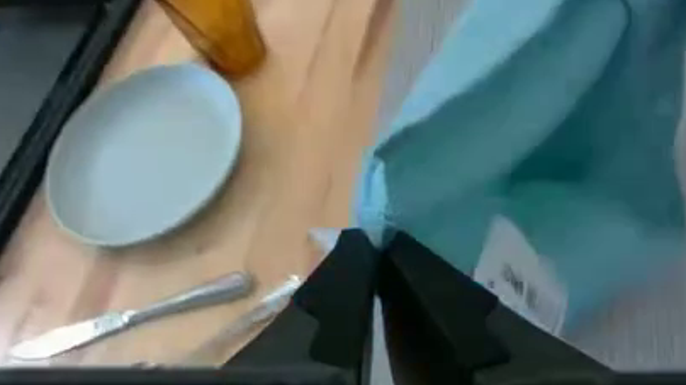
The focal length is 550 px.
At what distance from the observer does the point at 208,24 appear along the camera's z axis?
0.492 metres

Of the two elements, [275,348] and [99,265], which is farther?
[99,265]

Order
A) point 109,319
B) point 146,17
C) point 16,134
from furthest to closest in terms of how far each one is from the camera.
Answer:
point 16,134
point 146,17
point 109,319

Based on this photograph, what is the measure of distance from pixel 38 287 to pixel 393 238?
1.571 ft

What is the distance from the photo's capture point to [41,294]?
1.565ft

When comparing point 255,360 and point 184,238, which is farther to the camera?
point 184,238

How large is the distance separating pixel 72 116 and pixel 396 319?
0.574 m

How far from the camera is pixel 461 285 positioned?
0.266 feet

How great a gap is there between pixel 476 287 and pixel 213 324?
38.1 cm

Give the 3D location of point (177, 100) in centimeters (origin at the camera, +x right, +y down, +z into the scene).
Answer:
(-16.8, -9.3, 54.7)

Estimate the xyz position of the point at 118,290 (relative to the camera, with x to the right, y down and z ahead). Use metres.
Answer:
(-0.190, 0.083, 0.463)

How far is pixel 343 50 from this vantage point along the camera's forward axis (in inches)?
21.26

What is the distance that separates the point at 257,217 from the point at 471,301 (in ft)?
1.321

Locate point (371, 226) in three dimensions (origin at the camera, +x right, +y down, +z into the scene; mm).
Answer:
(5, 6, 104)

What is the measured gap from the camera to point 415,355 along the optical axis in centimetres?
8.0

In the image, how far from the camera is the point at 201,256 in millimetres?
461

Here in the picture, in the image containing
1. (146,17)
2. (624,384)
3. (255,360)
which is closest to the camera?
(624,384)

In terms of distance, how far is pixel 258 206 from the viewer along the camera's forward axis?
0.473 m

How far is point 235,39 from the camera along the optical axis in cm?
51.6

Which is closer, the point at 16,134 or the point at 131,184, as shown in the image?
the point at 131,184

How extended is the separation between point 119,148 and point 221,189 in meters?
0.128

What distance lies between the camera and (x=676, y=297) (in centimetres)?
37.0

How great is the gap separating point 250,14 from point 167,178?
17.5cm
